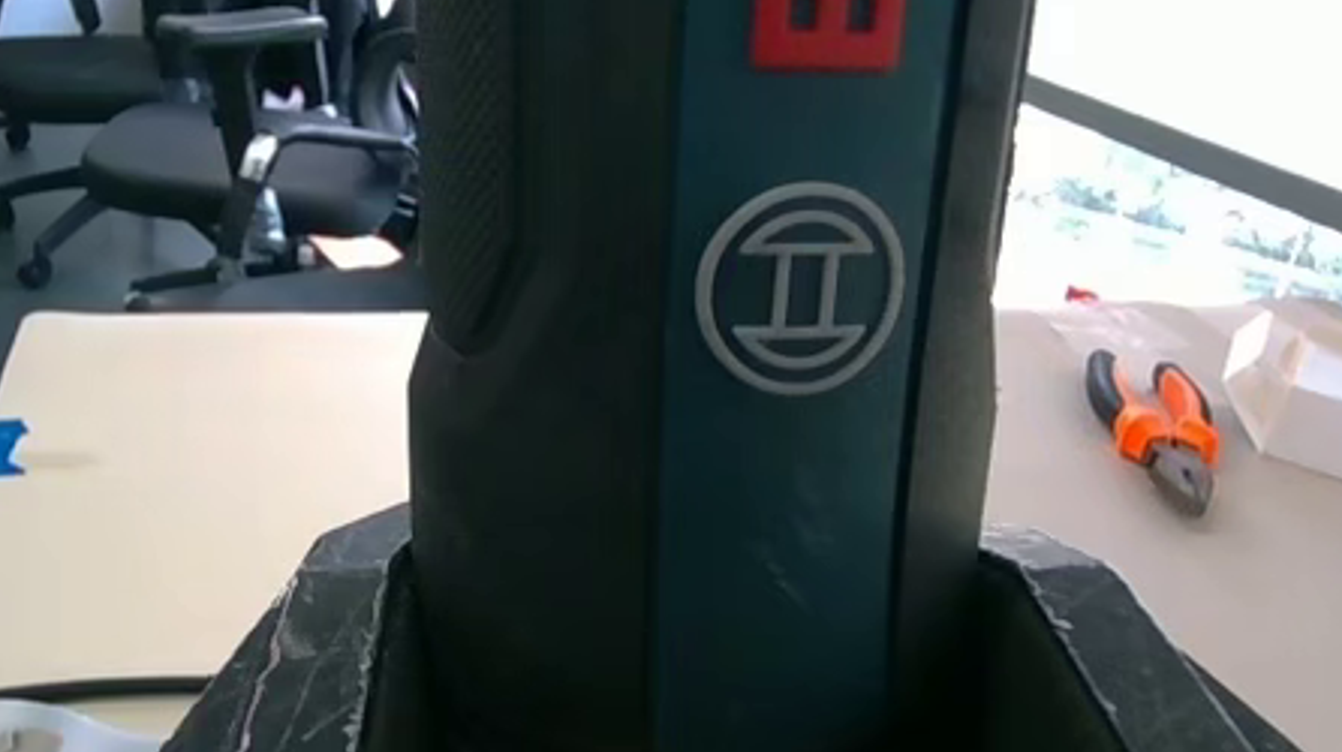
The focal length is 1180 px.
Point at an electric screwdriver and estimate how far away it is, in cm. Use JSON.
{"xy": [714, 296], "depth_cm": 6.3}
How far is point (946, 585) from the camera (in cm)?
7.4
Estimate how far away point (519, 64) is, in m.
0.062
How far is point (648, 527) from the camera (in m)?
0.067
